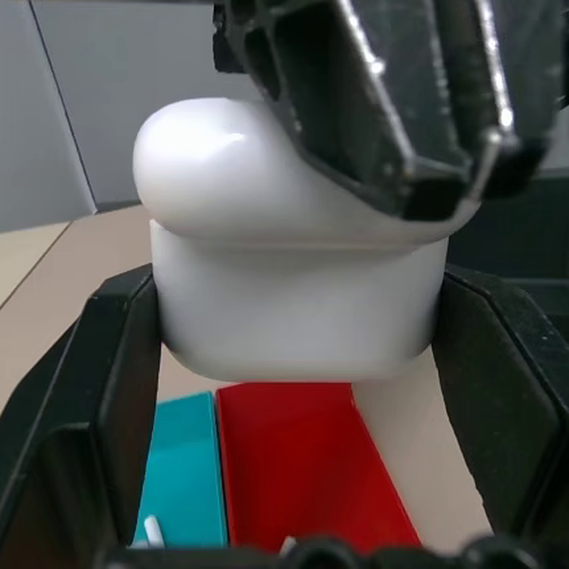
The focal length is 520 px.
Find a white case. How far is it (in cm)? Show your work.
Pixel: (296, 293)
Edges: (147, 211), (434, 306)
Apparent span = √((434 − 147)² + (306 − 211)²) = 302 px
Real span ≈ 4.9 cm
Depth = focal length × real span / apparent span = 520 × 4.9 / 302 = 8.4 cm
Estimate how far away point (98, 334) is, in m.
0.071
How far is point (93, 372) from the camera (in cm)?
6.5
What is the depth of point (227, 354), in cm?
8.7
